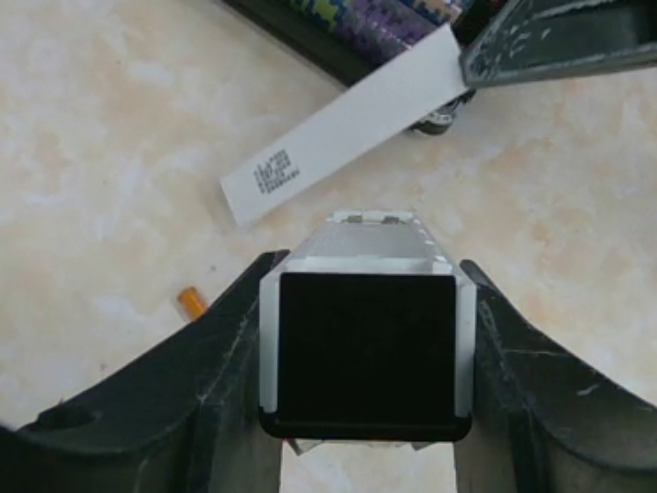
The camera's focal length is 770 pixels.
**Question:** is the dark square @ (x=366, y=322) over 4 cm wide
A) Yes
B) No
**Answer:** B) No

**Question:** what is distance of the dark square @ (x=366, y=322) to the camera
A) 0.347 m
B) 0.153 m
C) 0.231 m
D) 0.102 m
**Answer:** D) 0.102 m

